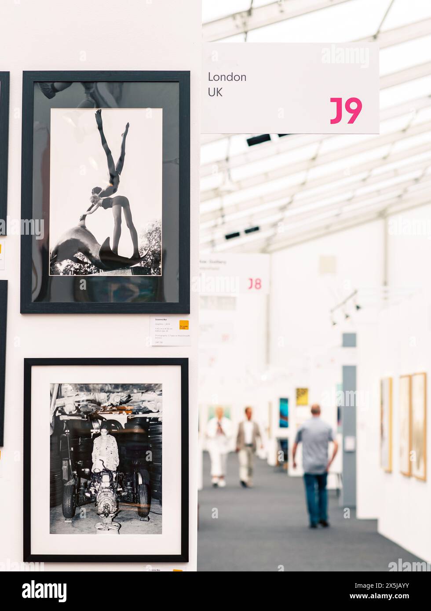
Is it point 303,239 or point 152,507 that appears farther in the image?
point 303,239

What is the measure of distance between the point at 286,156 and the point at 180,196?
12041 millimetres

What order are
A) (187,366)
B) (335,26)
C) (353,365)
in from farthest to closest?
(353,365) > (335,26) > (187,366)

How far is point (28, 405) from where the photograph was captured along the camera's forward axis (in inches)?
97.3

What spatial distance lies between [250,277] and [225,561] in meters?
3.70

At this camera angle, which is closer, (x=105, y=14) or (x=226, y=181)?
(x=105, y=14)

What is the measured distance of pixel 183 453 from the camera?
96.2 inches

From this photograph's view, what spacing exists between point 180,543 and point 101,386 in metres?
0.55

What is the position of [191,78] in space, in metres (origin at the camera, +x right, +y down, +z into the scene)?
(-0.08, -0.73, 2.54)

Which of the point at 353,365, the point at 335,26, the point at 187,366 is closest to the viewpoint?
the point at 187,366

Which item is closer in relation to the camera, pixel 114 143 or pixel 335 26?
pixel 114 143

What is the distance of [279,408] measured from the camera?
21.2 meters

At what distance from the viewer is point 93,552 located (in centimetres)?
246

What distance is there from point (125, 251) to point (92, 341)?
306mm

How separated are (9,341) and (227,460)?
2619 cm

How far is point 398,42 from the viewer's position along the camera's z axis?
10383 millimetres

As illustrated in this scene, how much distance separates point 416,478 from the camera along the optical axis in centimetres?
833

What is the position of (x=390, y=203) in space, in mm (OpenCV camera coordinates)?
(5210, -3035, 23453)

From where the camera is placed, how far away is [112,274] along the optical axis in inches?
98.2

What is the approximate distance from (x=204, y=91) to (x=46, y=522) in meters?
1.63

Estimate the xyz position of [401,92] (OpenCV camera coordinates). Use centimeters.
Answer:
(300, -342, 1266)

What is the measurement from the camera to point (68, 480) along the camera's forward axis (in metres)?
2.48

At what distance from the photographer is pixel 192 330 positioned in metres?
2.46
